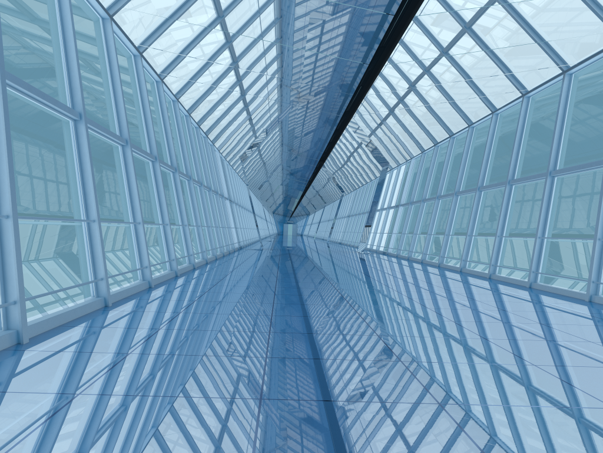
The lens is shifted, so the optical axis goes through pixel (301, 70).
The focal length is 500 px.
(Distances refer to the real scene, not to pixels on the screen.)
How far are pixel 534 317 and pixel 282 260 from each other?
35.3 ft

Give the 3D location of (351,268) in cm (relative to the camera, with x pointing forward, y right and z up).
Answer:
(1320, 132, -523)

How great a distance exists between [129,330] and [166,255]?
42.8m

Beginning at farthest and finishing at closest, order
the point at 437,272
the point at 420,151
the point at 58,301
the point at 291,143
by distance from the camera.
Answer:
the point at 58,301
the point at 420,151
the point at 291,143
the point at 437,272

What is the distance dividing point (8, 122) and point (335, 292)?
557cm

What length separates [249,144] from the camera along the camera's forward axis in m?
19.8

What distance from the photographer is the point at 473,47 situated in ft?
26.6

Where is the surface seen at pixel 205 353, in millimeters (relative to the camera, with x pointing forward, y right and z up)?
(3761, -726, -2130)

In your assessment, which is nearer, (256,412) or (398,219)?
(256,412)

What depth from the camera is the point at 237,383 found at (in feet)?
10.1

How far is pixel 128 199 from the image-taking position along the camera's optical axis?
50242 millimetres

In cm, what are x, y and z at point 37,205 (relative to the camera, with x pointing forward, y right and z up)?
(2884, -1524, -778)

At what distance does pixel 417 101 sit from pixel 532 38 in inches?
147

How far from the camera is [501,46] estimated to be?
8345 millimetres

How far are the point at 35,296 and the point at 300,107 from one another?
27.1 feet

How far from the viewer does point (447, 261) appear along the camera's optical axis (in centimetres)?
2931

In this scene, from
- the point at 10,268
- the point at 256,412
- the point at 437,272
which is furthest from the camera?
the point at 437,272

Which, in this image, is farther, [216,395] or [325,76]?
[325,76]

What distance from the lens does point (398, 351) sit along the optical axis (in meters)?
4.03

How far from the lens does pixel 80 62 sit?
34177 mm

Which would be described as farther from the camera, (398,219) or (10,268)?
(398,219)

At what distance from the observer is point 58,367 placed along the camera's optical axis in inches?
128

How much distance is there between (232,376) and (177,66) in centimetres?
854
